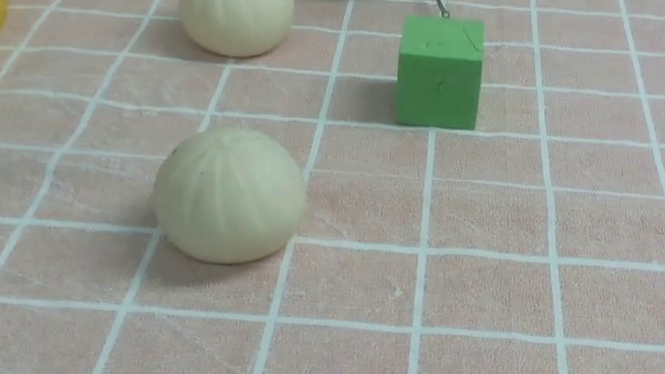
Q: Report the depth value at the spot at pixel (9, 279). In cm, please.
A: around 32.6 cm
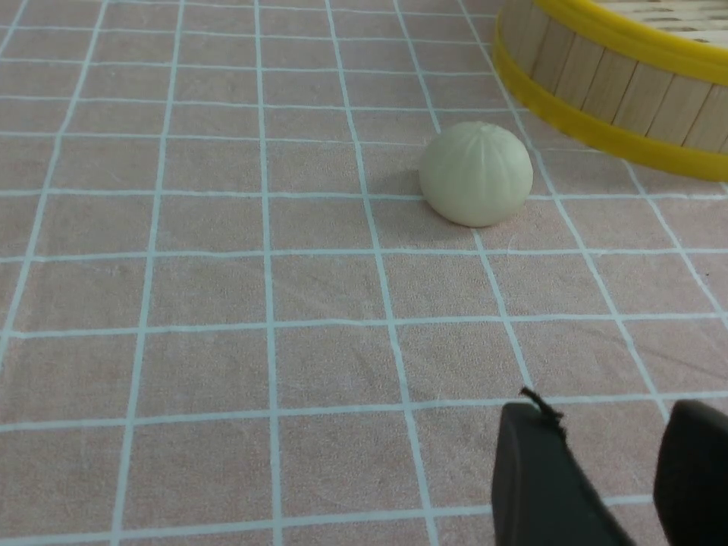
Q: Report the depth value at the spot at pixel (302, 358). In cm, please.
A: around 25.5 cm
